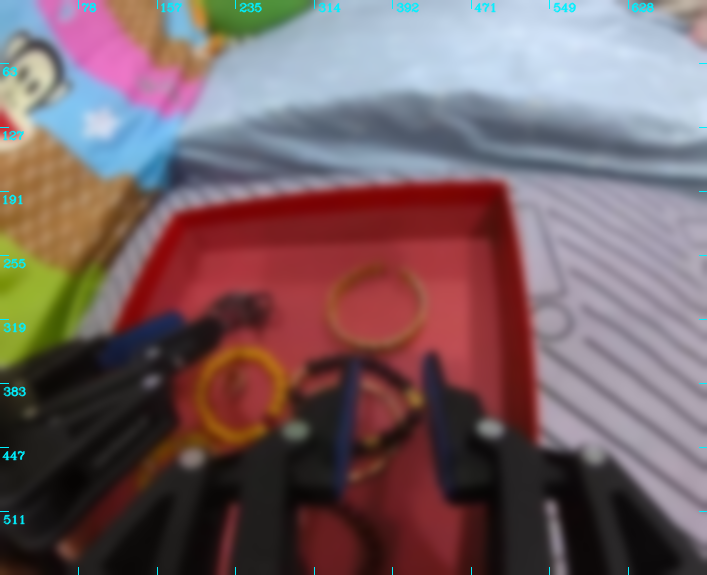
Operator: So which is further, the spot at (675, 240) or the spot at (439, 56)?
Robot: spot at (439, 56)
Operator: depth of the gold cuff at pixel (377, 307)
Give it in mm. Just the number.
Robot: 200
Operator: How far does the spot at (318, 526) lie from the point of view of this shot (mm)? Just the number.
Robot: 137
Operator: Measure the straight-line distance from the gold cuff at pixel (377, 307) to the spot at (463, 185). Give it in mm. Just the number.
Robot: 86
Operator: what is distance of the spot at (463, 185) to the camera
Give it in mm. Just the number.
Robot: 176
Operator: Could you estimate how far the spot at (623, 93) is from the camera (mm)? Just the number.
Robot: 231
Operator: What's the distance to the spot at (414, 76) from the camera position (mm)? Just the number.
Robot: 304
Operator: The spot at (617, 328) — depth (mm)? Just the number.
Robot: 148
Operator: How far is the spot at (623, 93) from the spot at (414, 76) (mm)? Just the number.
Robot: 232
